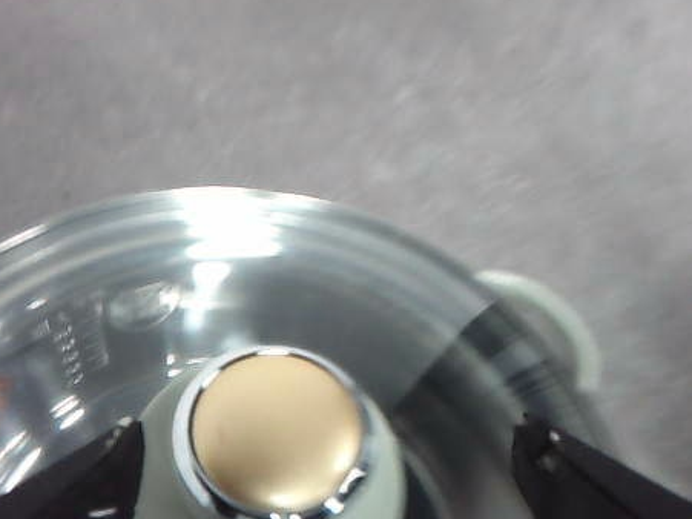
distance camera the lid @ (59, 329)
Approximately 24.1 centimeters.

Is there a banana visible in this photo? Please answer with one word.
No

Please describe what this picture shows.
The picture shows a close view of a transparent, round lid with a gold-topped knob, set against a blurry grey surface, with dark gripper fingers at the lower edges.

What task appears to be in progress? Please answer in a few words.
Grasping a pot lid by its knob

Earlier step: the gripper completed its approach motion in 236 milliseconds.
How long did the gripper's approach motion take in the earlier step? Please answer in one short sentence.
The approach motion took 236 milliseconds.

